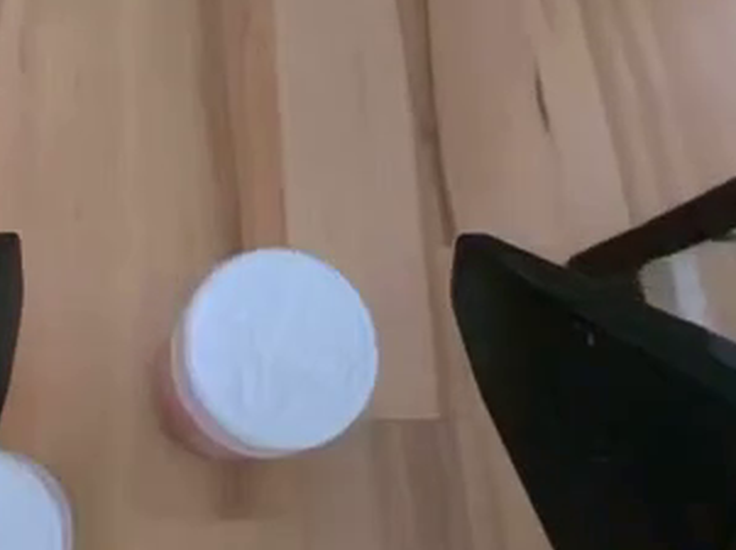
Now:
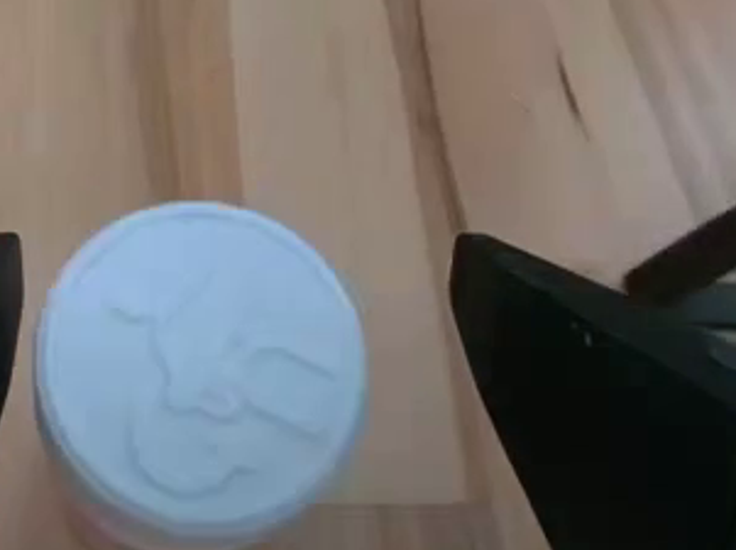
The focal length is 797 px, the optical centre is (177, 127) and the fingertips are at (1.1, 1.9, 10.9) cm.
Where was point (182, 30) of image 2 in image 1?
[239, 55]
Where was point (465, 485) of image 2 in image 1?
[437, 406]
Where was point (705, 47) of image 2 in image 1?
[658, 67]
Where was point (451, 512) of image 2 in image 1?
[426, 425]
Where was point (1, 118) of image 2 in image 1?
[101, 131]
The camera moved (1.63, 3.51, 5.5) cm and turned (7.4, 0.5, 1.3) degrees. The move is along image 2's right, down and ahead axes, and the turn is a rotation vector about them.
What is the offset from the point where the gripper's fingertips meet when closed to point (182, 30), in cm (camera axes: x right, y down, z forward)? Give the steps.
In image 1: (239, 55)
Lens distortion: small
With the camera's turn undone = (239, 55) rotated by (-7.4, -0.5, -1.3) degrees = (231, 157)
Shift in y = 157 - 30 = 127 px
Pixels from centre = 157 - 127 = 30 px
Depth = (focal length * move down - pixels from centre * move ahead) / shift = (797 * 3.51 - 30 * 5.5) / 127 = (2797.47 - 165) / 127 = 2632.47 / 127 = 20.7 cm
Right of the camera = (x - centre x) * depth / focal length = (182 - 177) * 20.7 / 797 = 0.1 cm
Down from the camera = (y - centre y) * depth / focal length = (30 - 127) * 20.7 / 797 = -2.5 cm
From the fingertips = (right, down, depth) - fingertips = (0.1, -2.5, 20.7) - (1.1, 1.9, 10.9) = (-1.0, -4.4, 9.8) cm
Between the fingers? no
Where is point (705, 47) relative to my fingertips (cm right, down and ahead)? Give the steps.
In image 1: (658, 67)
Lens distortion: small
With the camera's turn undone = (658, 67) rotated by (-7.4, -0.5, -1.3) degrees = (647, 159)
Shift in y = 159 - 47 = 112 px
Pixels from centre = 159 - 127 = 32 px
Depth = (focal length * move down - pixels from centre * move ahead) / shift = (797 * 3.51 - 32 * 5.5) / 112 = (2797.47 - 176) / 112 = 2621.47 / 112 = 23.4 cm
Right of the camera: about 15.7 cm
Down from the camera: about -2.4 cm
From the fingertips = (right, down, depth) - fingertips = (15.7, -2.4, 23.4) - (1.1, 1.9, 10.9) = (14.6, -4.3, 12.5) cm
Between the fingers? no
